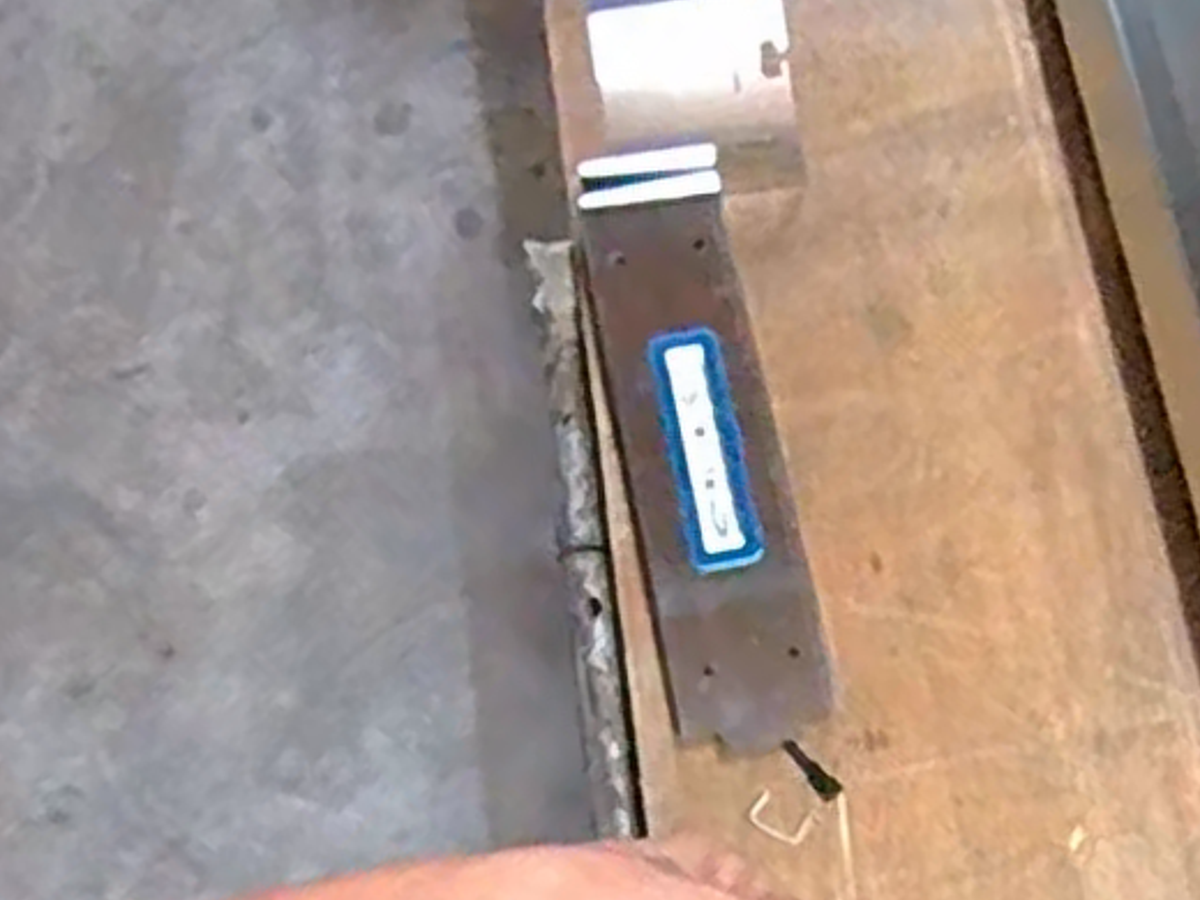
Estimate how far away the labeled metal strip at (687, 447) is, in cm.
70.1
